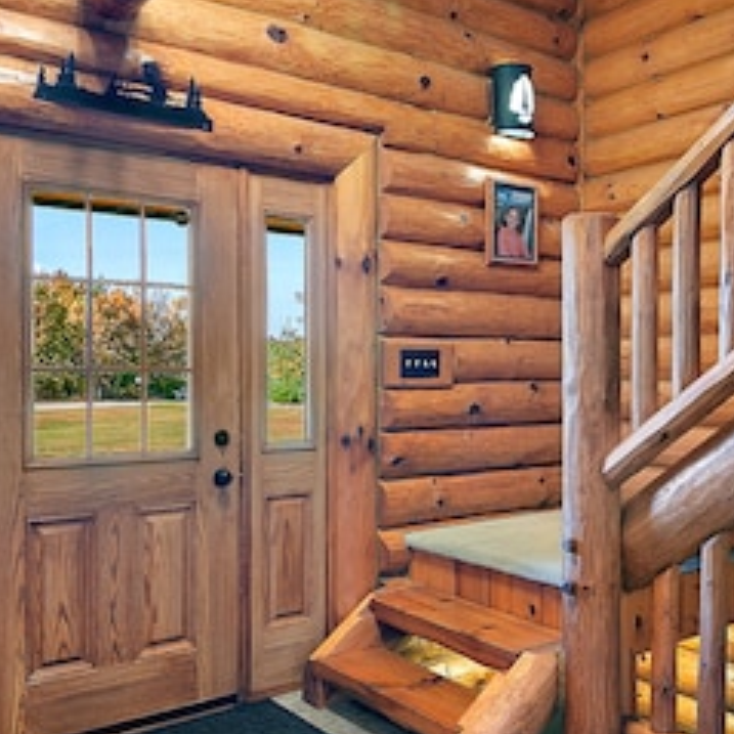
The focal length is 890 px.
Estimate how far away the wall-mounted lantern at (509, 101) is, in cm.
428.5
